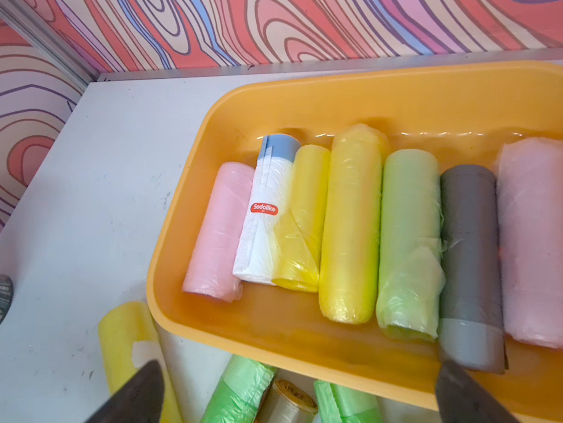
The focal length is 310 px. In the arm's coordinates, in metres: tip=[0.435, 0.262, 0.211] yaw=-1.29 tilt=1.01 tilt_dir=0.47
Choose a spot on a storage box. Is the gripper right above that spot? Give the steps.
Storage box: at (397, 88)
Going straight down, the gripper lands at: (355, 387)
Offset right in the picture ≈ 0.059 m
Offset up in the picture ≈ 0.233 m
Picture right, in the arm's axes = (cos(yaw), sin(yaw)) = (cos(-1.29), sin(-1.29)) = (0.277, -0.961)
Picture up, in the arm's axes = (-sin(yaw), cos(yaw)) = (0.961, 0.277)
Move = offset right × picture right + offset up × picture up = 0.059 × (0.277, -0.961) + 0.233 × (0.961, 0.277) = (0.240, 0.008) m
New position = tip + move = (0.435, 0.262) + (0.240, 0.008) = (0.675, 0.270) m
Distance to move = √(0.240² + 0.008²) = 0.240 m
Lined up (within 0.02 m)? 0.240 ≥ 0.02, so no
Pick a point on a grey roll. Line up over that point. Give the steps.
Grey roll: at (470, 261)
Going straight down, the gripper lands at: (355, 387)
Offset right in the picture ≈ 0.089 m
Offset up in the picture ≈ 0.077 m
Picture right, in the arm's axes = (cos(yaw), sin(yaw)) = (cos(-1.29), sin(-1.29)) = (0.277, -0.961)
Picture up, in the arm's axes = (-sin(yaw), cos(yaw)) = (0.961, 0.277)
Move = offset right × picture right + offset up × picture up = 0.089 × (0.277, -0.961) + 0.077 × (0.961, 0.277) = (0.099, -0.064) m
New position = tip + move = (0.435, 0.262) + (0.099, -0.064) = (0.534, 0.198) m
Distance to move = √(0.099² + (-0.064)²) = 0.118 m
Lined up already (within 0.02 m)? 0.118 ≥ 0.02, so no
